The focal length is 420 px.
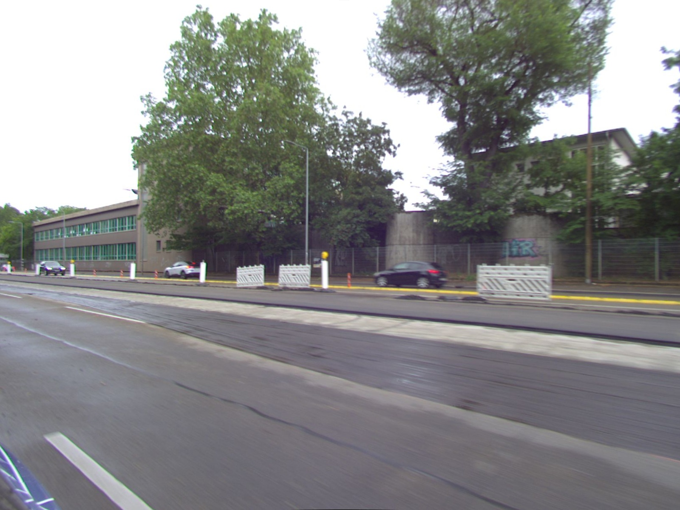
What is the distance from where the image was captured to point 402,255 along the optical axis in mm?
32390

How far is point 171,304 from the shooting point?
15.4 meters

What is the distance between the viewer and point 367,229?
34.3 m

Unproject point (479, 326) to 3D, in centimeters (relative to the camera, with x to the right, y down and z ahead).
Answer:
(287, 143, 867)

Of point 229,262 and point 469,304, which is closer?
point 469,304

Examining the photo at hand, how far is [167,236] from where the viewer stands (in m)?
55.0

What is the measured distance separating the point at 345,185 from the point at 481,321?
97.0 ft

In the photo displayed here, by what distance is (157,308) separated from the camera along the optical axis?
1410cm

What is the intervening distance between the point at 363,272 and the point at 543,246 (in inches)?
598

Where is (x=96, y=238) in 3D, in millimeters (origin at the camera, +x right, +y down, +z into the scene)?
(-40633, -2766, 71606)

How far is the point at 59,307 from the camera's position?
1500 cm

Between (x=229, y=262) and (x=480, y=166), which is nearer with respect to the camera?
(x=480, y=166)

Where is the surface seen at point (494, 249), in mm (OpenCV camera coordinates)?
(10898, -406, 29614)

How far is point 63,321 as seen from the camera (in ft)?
36.7

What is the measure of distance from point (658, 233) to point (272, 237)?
98.4 feet

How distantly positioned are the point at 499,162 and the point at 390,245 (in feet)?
32.7

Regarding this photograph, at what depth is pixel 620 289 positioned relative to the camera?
1999cm

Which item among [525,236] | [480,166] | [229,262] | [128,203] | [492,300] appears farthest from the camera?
[128,203]

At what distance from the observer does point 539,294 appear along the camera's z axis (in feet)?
39.5

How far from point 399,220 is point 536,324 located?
2465cm

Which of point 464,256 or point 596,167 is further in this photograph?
point 464,256

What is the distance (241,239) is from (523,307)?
35.7 metres

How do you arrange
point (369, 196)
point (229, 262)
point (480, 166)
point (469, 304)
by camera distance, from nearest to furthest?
point (469, 304)
point (480, 166)
point (369, 196)
point (229, 262)
